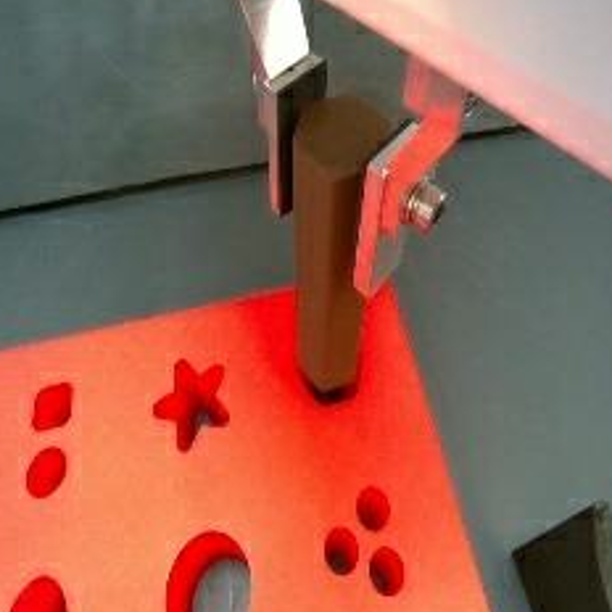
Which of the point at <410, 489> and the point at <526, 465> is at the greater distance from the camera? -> The farther one is the point at <526, 465>.
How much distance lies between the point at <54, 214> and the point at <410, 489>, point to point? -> It comes to 30.4 cm.
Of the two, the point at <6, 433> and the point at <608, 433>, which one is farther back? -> It would be the point at <608, 433>.
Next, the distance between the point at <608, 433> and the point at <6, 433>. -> approx 33.6 cm
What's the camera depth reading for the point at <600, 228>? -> Its depth is about 32.6 cm.
